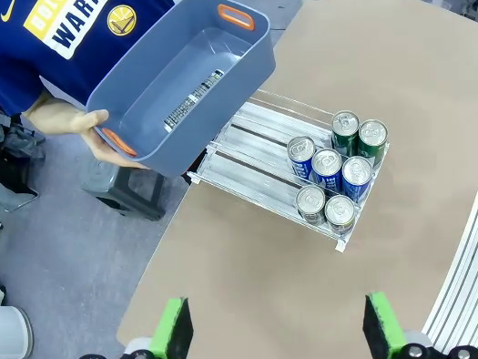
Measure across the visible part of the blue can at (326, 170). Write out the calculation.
Actual size ≈ 4.6 cm
Edges: (313, 170), (340, 170)
Apparent size = 340 - 313 = 27 px
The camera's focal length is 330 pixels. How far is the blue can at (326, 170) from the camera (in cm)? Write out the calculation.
Depth = focal length · actual size / apparent size = 330 · 4.6 / 27 = 56.2 cm
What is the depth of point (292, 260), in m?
0.662
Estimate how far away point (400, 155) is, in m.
0.673
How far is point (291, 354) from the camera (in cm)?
61.2
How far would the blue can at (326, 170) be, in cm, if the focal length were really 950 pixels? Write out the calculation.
Depth = focal length · actual size / apparent size = 950 · 4.6 / 27 = 161.9 cm
